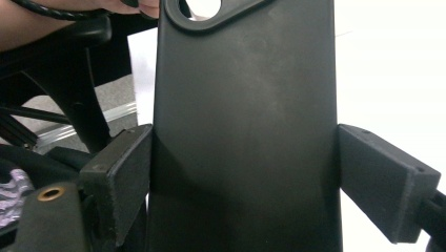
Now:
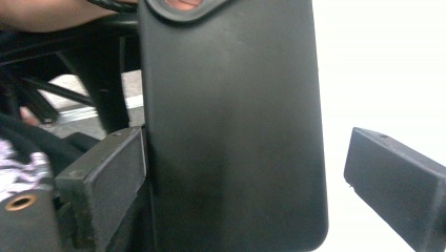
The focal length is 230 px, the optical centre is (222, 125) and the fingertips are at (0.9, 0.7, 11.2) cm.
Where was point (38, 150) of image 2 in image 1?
[17, 167]
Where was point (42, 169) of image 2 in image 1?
[23, 183]
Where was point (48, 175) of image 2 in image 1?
[31, 189]
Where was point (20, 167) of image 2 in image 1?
[1, 186]
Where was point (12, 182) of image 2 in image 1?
out of view
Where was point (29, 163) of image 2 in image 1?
[10, 180]
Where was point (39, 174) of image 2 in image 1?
[21, 189]
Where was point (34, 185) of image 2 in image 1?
[17, 200]
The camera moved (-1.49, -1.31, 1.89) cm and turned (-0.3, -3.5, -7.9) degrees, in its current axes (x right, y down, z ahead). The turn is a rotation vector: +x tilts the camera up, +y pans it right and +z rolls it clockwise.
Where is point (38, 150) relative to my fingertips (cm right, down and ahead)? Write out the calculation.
Same point in image 1: (17, 167)
Lens distortion: small
Without the rotation = (17, 167) rotated by (0.3, 3.5, 7.9) degrees = (38, 138)
Parallax in y = 138 - 150 = -12 px
Pixels from centre = 138 - 125 = 13 px
Depth = (focal length * move down - pixels from centre * move ahead) / parallax = (230 * (-1.31) - 13 * 1.89) / (-12) = (-301.3 - 24.57) / (-12) = -325.87 / (-12) = 27.2 cm
Right of the camera: about -22.1 cm
Down from the camera: about 3.0 cm
Offset = (right, down, depth) - fingertips = (-22.1, 3.0, 27.2) - (0.9, 0.7, 11.2) = (-23.0, 2.3, 16.0) cm
Would the fingertips close on that exact spot? no
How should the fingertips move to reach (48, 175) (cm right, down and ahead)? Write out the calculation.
Same point in image 1: (31, 189)
Lens distortion: small
Without the rotation = (31, 189) rotated by (0.3, 3.5, 7.9) degrees = (47, 160)
Parallax in y = 160 - 175 = -15 px
Pixels from centre = 160 - 125 = 35 px
Depth = (focal length * move down - pixels from centre * move ahead) / parallax = (230 * (-1.31) - 35 * 1.89) / (-15) = (-301.3 - 66.15) / (-15) = -367.45 / (-15) = 24.5 cm
Right of the camera: about -18.8 cm
Down from the camera: about 5.4 cm
Offset = (right, down, depth) - fingertips = (-18.8, 5.4, 24.5) - (0.9, 0.7, 11.2) = (-19.7, 4.7, 13.3) cm
Would the fingertips close on that exact spot? no
